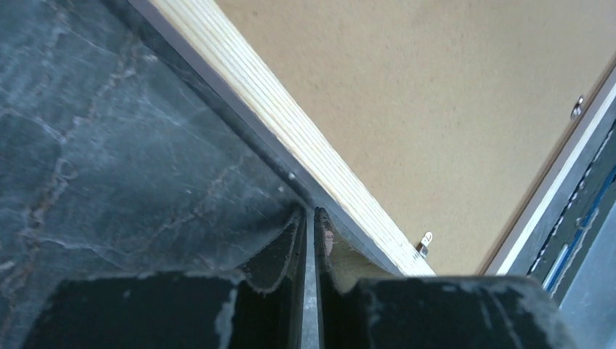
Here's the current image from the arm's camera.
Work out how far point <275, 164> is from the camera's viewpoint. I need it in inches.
about 5.5 in
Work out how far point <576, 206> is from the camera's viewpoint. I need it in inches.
about 13.7 in
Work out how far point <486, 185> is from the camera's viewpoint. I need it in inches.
about 8.8 in
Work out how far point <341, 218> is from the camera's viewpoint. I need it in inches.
about 6.2 in
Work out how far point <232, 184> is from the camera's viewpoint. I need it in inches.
about 5.1 in
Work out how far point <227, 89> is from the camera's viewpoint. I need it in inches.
about 4.6 in
